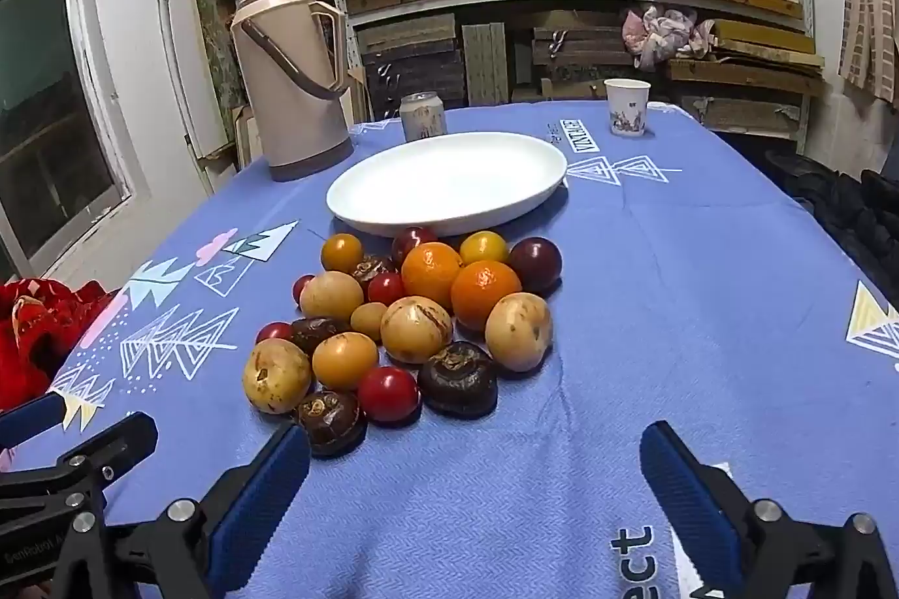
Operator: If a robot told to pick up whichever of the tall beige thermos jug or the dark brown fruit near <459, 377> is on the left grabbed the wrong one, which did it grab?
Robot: the dark brown fruit
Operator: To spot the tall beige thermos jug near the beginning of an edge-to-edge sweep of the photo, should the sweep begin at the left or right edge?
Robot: left
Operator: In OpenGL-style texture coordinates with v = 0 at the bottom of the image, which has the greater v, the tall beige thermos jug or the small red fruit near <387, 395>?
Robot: the tall beige thermos jug
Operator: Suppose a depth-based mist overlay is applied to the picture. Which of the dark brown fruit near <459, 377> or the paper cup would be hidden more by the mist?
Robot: the paper cup
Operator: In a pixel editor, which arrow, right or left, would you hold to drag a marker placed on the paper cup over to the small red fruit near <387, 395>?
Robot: left
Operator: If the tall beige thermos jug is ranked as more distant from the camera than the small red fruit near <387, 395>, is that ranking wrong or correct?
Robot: correct
